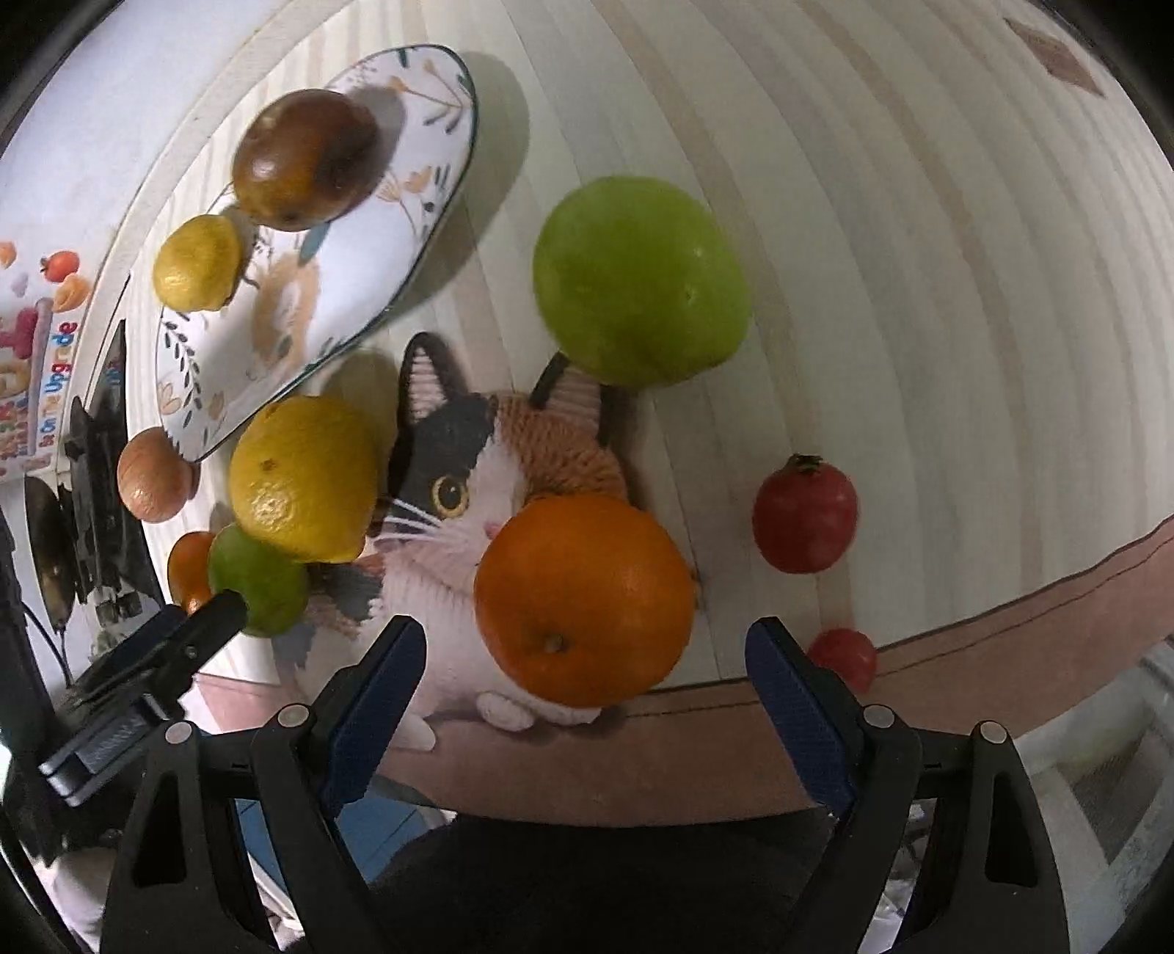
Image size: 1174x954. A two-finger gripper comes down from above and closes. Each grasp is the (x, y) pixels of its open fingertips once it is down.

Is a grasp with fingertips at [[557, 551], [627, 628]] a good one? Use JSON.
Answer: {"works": false, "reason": "too_narrow"}

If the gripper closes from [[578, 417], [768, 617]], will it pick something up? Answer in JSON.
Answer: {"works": false, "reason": "slips"}

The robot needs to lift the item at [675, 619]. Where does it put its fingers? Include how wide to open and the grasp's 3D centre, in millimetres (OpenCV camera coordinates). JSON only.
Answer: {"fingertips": [[491, 504], [704, 668]], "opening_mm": 84, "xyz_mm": [4, 27, 135]}

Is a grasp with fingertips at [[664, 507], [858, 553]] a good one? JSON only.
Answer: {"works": false, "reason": "blocked"}

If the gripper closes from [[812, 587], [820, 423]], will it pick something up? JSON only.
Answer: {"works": true}

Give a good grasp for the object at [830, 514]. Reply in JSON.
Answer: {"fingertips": [[721, 495], [875, 522]]}

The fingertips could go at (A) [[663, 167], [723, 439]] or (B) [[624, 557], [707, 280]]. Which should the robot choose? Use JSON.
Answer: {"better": "A", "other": "finger_hits_object"}

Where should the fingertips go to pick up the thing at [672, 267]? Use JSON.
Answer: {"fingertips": [[539, 365], [748, 230]]}

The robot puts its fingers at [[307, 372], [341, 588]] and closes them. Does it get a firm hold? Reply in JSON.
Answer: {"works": true}

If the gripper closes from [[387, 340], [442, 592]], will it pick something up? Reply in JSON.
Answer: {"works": false, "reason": "misses"}

